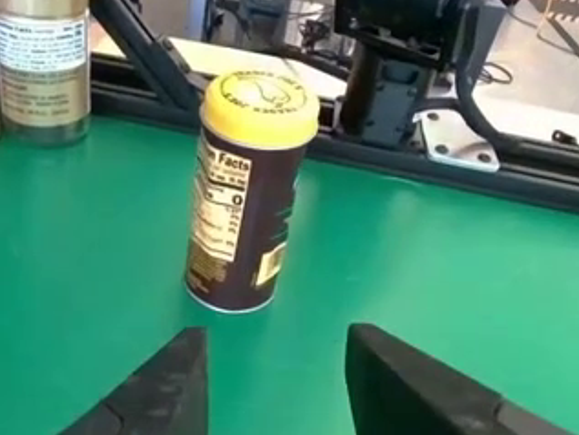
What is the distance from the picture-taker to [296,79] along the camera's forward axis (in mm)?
265

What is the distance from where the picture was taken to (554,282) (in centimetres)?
37.5

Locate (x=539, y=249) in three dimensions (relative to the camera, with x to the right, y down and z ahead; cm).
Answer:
(15.7, 2.1, 40.0)

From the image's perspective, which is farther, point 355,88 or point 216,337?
point 355,88

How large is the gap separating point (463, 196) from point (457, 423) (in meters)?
0.38

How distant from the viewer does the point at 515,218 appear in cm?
42.7

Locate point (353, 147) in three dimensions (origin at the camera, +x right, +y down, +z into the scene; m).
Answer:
(0.044, -0.049, 0.436)

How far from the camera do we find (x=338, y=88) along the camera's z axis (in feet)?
1.76

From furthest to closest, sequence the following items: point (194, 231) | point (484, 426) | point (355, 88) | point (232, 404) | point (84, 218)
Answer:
point (355, 88)
point (84, 218)
point (194, 231)
point (232, 404)
point (484, 426)

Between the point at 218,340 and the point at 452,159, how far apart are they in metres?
0.23

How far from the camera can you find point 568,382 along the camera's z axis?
306 mm

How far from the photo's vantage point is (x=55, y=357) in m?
0.25

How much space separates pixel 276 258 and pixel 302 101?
0.08 meters

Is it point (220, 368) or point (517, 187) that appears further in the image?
point (517, 187)

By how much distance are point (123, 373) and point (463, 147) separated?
0.30 meters

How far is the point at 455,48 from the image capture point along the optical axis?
38.7 centimetres

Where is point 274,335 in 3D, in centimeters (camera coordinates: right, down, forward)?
(-0.8, 5.8, 29.2)

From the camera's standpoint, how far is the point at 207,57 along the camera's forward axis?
567 millimetres

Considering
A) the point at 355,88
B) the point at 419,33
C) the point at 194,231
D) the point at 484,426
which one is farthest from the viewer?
the point at 355,88

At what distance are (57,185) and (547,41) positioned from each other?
3.88 metres

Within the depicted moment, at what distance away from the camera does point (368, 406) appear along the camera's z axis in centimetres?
9.3

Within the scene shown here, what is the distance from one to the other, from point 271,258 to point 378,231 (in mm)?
119

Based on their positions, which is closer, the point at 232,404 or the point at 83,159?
the point at 232,404
